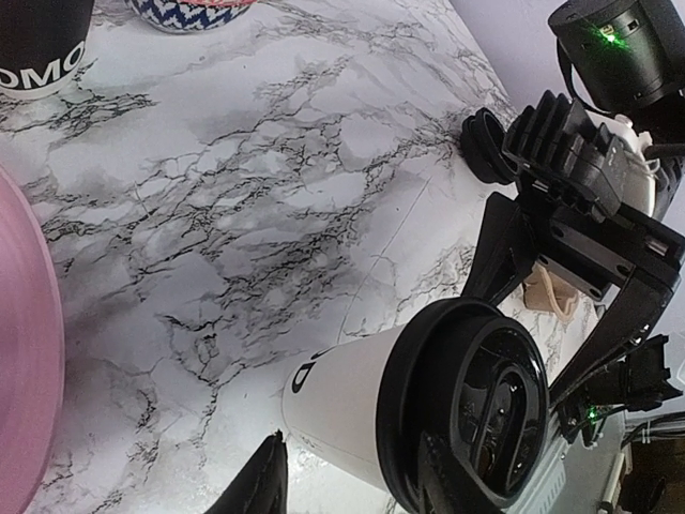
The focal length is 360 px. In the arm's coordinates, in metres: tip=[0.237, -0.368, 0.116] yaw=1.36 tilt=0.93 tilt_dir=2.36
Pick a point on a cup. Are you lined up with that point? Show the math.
Cup: pixel (349, 402)
Going straight down, the gripper lands at: (236, 415)
Error right in the picture ≈ 0.014 m
Error up in the picture ≈ 0.013 m
Picture right, in the arm's axes = (cos(yaw), sin(yaw)) = (cos(1.36), sin(1.36)) = (0.209, 0.978)
Picture up, in the arm's axes = (-sin(yaw), cos(yaw)) = (-0.978, 0.209)
Move = error right × picture right + error up × picture up = 0.014 × (0.209, 0.978) + 0.013 × (-0.978, 0.209) = (-0.010, 0.016) m
New position = tip + move = (0.237, -0.368) + (-0.010, 0.016) = (0.227, -0.352) m
Distance to move = √((-0.010)² + 0.016²) = 0.019 m
Lined up (within 0.02 m)? 0.019 < 0.02, so yes
